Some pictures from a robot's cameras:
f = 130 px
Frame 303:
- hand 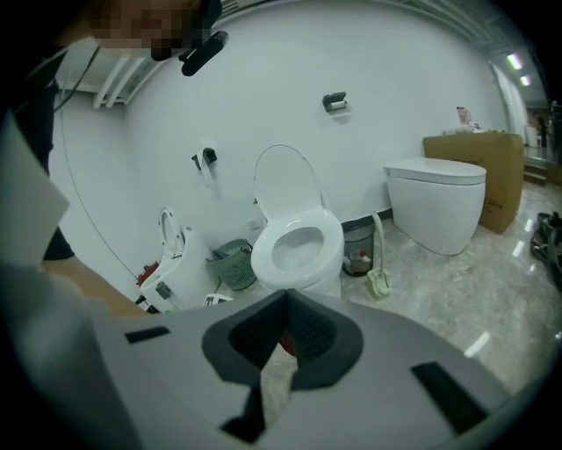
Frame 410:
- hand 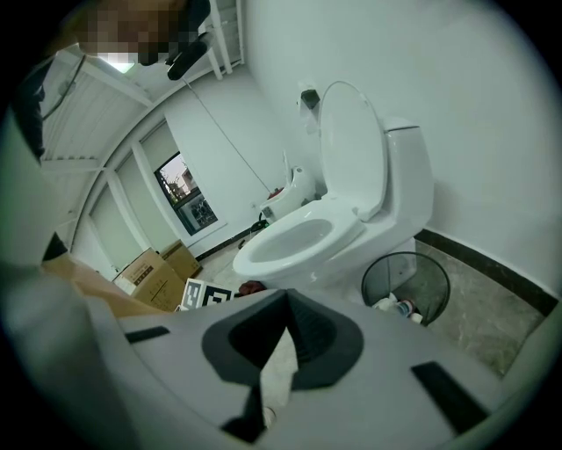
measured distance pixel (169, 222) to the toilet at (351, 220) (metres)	2.891
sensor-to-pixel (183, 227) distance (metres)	2.207
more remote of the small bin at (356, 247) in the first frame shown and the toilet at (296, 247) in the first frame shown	toilet
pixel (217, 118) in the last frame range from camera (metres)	1.594
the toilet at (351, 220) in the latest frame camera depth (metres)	0.323
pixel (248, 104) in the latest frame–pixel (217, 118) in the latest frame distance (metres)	0.538
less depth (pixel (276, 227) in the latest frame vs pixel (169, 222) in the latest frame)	pixel (276, 227) in the latest frame
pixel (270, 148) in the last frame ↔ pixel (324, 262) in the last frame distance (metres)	2.002
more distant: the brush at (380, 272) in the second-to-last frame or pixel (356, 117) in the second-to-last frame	pixel (356, 117) in the second-to-last frame
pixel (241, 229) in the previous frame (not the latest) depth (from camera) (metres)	1.228
